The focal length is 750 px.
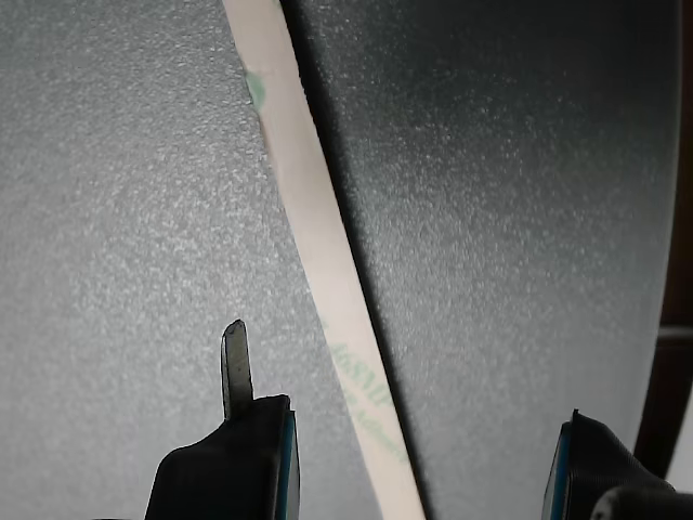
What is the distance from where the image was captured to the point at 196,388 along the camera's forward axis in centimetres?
18.7

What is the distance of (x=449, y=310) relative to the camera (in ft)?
0.57

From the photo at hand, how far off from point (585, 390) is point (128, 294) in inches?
4.65

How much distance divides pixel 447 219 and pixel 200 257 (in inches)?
2.24

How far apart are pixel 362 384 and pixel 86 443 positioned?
0.08 meters

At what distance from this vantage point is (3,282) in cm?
17.5

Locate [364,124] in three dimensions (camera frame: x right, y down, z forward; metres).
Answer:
(0.001, -0.032, 0.155)

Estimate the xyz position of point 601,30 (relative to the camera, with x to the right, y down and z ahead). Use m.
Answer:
(0.052, -0.053, 0.143)

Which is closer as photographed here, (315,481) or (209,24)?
(209,24)

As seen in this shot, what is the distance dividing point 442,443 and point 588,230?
69 millimetres

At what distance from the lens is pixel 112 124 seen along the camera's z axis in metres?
0.16

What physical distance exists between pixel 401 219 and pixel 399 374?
4.1cm

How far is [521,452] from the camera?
19.4cm

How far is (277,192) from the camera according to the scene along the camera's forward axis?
0.16 m

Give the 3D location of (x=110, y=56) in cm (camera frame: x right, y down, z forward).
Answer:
(-5.4, -4.8, 14.9)

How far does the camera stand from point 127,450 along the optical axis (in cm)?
19.8

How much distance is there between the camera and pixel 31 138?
15.7 cm

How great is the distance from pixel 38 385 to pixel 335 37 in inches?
4.89

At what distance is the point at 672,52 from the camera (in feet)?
0.47
